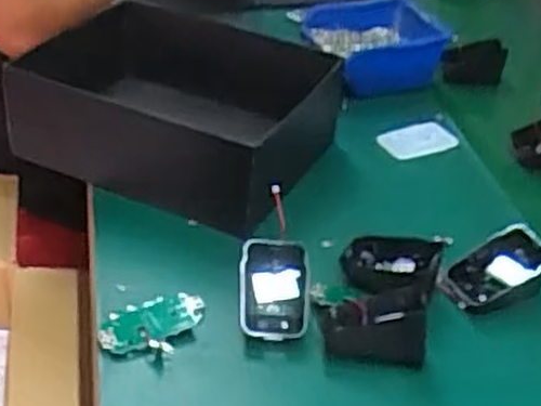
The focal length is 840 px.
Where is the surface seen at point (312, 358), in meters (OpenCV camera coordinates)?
(0.027, 0.101, 0.549)

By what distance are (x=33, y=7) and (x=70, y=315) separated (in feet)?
0.962

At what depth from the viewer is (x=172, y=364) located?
1.781ft

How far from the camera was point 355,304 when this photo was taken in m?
0.576

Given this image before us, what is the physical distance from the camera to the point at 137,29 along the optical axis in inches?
29.37

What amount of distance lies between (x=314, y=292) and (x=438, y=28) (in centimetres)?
33.9

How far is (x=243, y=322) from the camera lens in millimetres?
562

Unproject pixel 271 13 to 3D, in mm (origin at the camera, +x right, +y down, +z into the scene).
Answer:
(1, -215, 952)

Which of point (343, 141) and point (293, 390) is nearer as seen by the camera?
point (293, 390)

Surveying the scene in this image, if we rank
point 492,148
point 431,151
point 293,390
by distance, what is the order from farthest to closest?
point 492,148 → point 431,151 → point 293,390

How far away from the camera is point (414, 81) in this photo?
2.738 ft

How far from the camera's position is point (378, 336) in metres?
0.543

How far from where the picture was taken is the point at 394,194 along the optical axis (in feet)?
2.561

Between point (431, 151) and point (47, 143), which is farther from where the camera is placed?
point (431, 151)

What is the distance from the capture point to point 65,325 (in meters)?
0.786

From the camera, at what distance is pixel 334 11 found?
854 millimetres

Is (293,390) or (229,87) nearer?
(293,390)

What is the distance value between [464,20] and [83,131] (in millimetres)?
626

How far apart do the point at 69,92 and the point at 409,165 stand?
0.313m

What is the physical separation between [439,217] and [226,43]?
0.832ft

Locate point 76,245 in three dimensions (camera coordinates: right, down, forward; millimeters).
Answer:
(-246, 54, 1057)

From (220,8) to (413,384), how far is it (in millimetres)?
531

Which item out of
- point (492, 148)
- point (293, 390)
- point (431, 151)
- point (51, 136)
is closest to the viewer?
point (293, 390)
